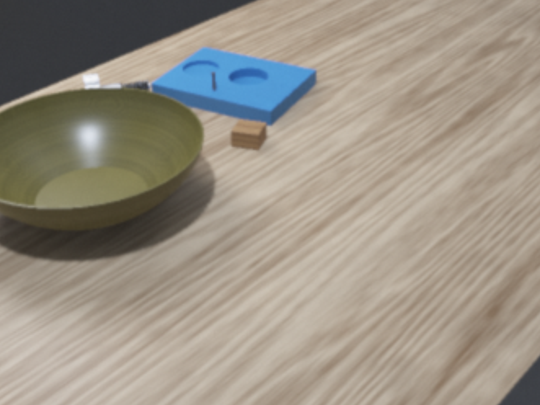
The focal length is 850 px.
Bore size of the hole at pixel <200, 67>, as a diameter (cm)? 4.6cm
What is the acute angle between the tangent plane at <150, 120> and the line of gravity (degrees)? 39 deg
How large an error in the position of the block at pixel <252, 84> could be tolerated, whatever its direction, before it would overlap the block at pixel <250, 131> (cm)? 2.8cm
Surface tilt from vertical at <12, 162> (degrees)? 49 deg
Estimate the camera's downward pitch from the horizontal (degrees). 34 deg
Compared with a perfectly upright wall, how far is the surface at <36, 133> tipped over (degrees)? 42 deg
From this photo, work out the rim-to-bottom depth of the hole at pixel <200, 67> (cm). 0.6cm
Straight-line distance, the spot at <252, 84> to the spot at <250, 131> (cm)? 14.2cm
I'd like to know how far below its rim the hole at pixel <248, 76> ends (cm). 1.2cm
